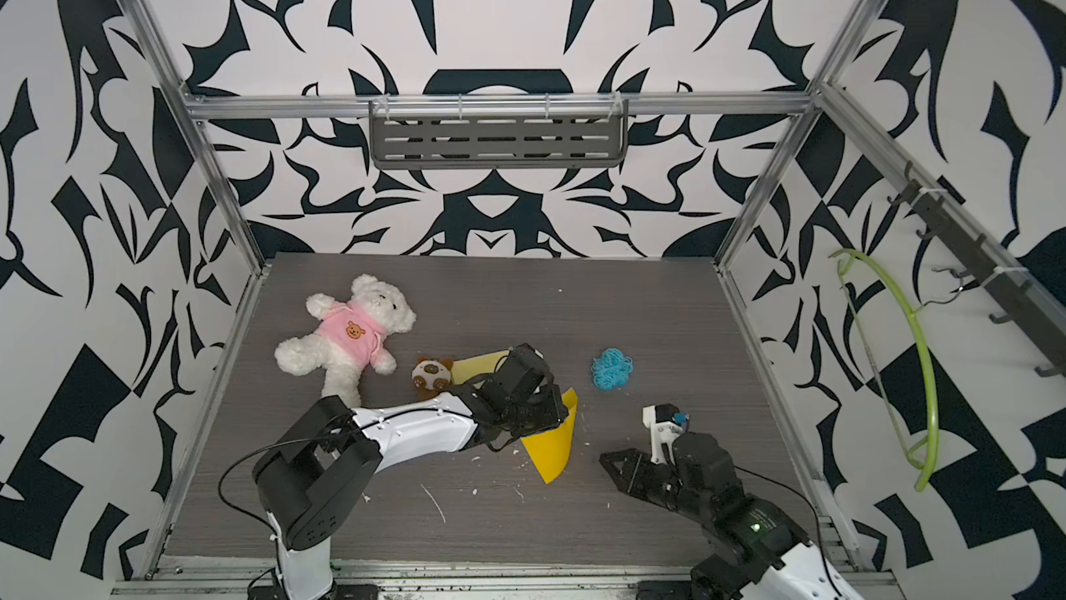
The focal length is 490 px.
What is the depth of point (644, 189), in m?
1.134
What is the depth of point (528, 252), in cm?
125.5
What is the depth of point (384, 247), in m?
1.231
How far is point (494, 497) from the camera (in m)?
0.871
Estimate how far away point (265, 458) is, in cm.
49.9
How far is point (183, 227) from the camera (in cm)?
97.1
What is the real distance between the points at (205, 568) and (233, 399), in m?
0.306
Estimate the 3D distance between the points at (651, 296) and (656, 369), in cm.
23.9
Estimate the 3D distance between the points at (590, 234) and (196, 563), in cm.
103.9
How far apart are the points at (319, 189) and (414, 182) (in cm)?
21.4
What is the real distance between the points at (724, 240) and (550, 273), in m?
0.439
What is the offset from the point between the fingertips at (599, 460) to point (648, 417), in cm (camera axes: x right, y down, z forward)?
6.4, -7.8, -4.3
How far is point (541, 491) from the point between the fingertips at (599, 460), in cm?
13.4
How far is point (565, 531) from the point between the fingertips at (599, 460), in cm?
14.3
